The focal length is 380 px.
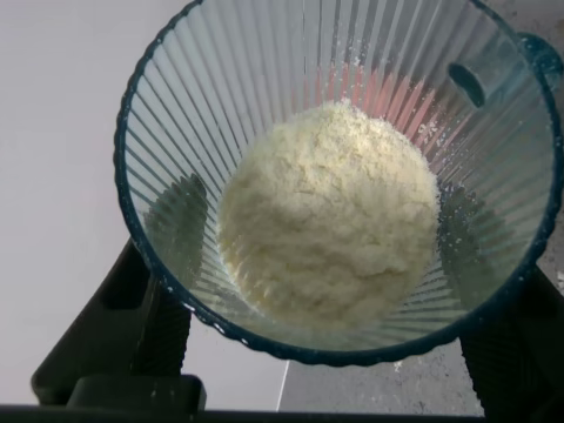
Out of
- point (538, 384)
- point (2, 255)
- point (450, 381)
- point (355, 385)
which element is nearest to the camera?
point (538, 384)

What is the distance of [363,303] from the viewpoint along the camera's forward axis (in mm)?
108

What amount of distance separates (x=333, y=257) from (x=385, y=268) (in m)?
0.015

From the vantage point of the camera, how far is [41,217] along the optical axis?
0.370 meters

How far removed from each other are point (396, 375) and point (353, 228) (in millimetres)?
335

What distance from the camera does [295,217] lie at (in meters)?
0.114

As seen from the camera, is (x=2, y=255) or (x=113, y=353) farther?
(x=2, y=255)

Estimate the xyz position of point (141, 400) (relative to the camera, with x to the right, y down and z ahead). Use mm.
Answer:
(-23, 31, 63)

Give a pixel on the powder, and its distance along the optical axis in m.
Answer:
(326, 212), 0.114 m

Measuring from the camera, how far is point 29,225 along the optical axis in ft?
1.211

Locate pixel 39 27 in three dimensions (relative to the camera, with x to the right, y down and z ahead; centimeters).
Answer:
(-20.3, -15.4, 31.5)

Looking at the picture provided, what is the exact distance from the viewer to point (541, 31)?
0.223 m

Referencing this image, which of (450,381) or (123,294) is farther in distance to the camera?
(450,381)

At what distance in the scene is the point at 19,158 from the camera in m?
0.345

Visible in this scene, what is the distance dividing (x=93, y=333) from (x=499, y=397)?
3.52 inches

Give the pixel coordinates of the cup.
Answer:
[267,71]

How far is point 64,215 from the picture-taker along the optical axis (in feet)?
1.238

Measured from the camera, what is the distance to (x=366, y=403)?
0.448m
